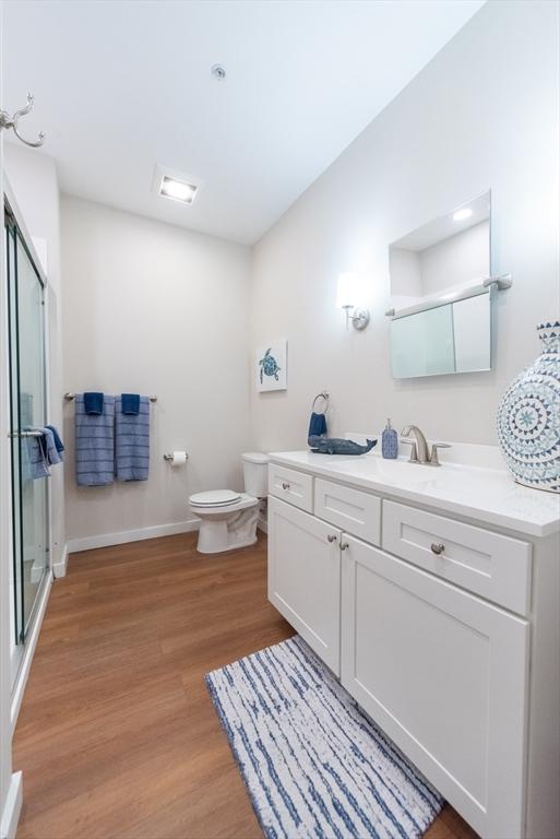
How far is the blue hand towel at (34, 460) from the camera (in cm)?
161.1
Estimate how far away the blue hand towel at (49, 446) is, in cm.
162.7
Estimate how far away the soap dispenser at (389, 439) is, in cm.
155.9
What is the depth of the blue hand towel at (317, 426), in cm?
210.2
